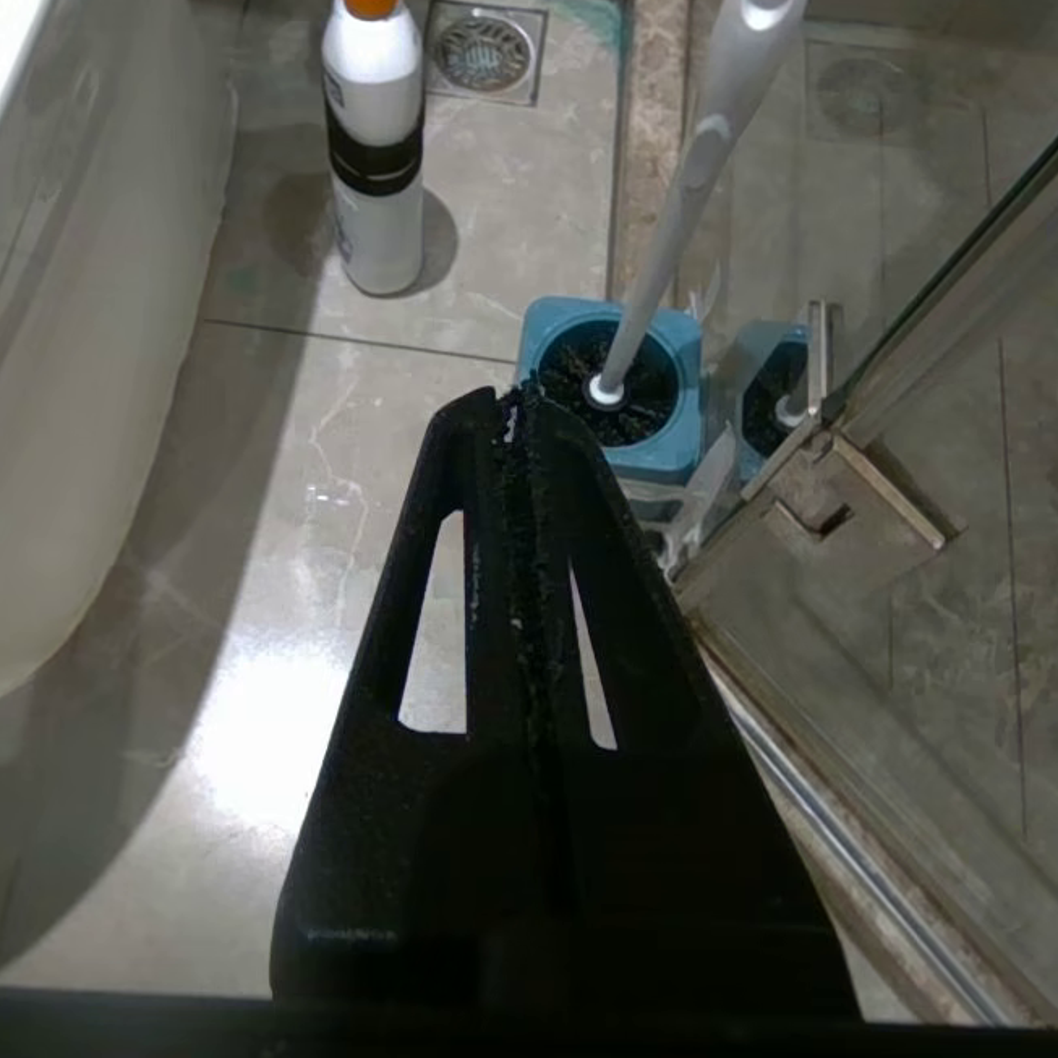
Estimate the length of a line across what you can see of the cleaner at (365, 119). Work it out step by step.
Real span ≈ 6.0 cm
Edges: (325, 121), (422, 117)
Span in the image = √((422 - 325)² + (121 - 117)²) = 97 px
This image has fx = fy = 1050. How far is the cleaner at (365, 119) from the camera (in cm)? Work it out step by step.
Depth = focal length × real span / span in the image = 1050 × 6.0 / 97 = 64.9 cm
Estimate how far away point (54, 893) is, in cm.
66.5
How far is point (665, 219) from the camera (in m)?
0.45
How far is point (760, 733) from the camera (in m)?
0.64
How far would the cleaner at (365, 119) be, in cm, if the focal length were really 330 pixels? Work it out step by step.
Depth = focal length × real span / span in the image = 330 × 6.0 / 97 = 20.4 cm
